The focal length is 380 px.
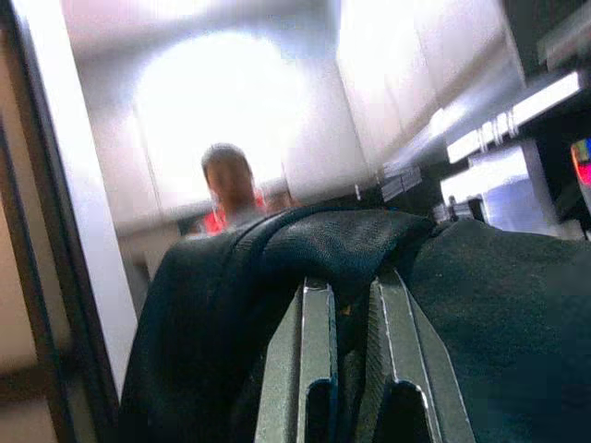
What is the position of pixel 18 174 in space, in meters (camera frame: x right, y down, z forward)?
(-0.624, -0.102, 0.836)

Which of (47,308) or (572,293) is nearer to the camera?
(572,293)

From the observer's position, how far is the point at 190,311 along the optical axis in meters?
0.11

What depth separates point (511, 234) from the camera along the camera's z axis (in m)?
0.12

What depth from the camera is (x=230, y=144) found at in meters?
1.21

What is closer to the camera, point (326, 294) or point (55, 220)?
point (326, 294)

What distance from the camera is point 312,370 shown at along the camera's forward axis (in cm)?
6.8

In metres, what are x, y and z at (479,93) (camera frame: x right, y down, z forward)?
(0.504, -0.354, 1.048)

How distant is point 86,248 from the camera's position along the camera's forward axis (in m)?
0.90

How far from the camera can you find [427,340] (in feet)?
0.24

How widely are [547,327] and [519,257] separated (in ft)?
0.08

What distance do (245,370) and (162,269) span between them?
43 millimetres

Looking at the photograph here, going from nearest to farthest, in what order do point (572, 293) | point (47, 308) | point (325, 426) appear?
point (325, 426) → point (572, 293) → point (47, 308)

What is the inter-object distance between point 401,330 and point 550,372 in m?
0.04

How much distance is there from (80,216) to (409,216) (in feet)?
3.17

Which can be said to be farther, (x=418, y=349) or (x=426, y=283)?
(x=426, y=283)

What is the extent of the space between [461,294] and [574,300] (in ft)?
0.09

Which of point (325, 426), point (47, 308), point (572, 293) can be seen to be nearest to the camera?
point (325, 426)

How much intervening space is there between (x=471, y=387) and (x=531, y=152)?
1.37 meters

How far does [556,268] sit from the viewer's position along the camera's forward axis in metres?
0.10

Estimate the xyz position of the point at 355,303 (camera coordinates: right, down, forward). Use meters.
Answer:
(0.013, 0.020, 0.089)

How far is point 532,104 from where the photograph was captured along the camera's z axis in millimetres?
1034

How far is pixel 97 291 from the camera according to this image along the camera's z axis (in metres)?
0.91
